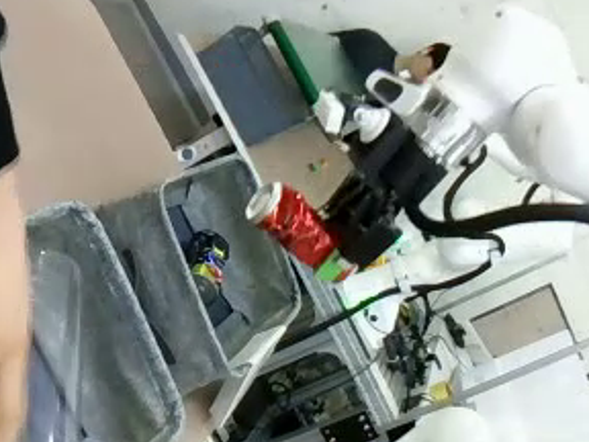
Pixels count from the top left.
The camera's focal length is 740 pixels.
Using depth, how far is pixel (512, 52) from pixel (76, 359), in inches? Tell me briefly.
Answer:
Pixel (512, 52) and pixel (76, 359) are 18.8 inches apart.
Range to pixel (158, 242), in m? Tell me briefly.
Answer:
Pixel (158, 242) is at a depth of 0.685 meters.
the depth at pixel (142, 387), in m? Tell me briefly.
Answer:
Pixel (142, 387) sits 0.580 meters from the camera.
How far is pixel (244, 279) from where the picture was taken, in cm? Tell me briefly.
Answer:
The depth of pixel (244, 279) is 93.2 centimeters.
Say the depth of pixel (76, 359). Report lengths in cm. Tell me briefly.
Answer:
The camera sees pixel (76, 359) at a depth of 58.1 centimeters.
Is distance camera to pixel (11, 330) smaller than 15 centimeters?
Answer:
no
